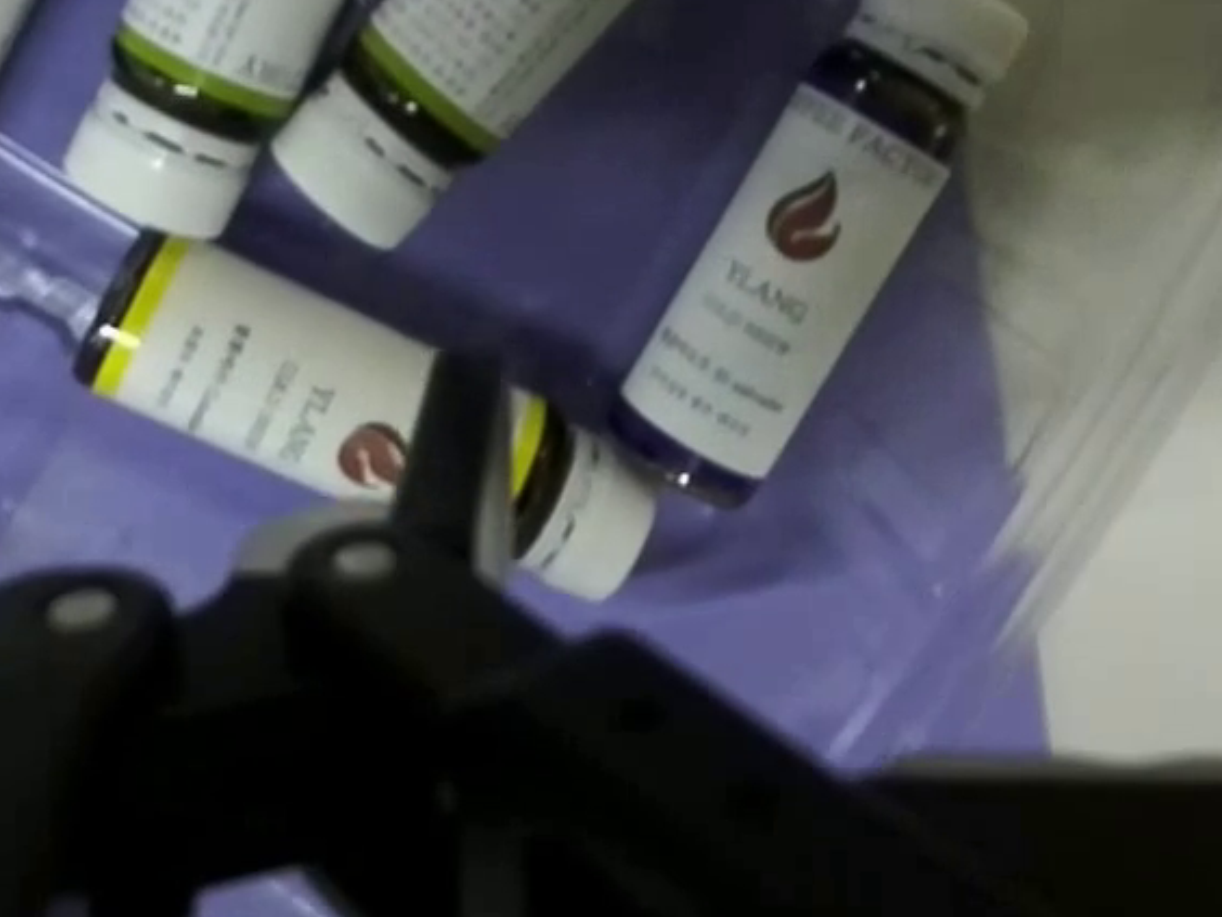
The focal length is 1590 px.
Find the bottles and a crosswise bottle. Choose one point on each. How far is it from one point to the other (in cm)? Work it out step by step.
Bottles: at (794, 241), depth ≈ 21.3 cm
Crosswise bottle: at (269, 380), depth ≈ 20.5 cm
Difference in the image plane ≈ 7.1 cm
Depth difference = 21.3 − 20.5 = 0.8 cm
Total distance = √(difference in the image plane² + depth difference²) = √(7.1² + 0.8²) = 7.1 cm
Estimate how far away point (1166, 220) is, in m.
0.25
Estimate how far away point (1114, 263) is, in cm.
24.6
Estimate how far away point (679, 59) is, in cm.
22.8
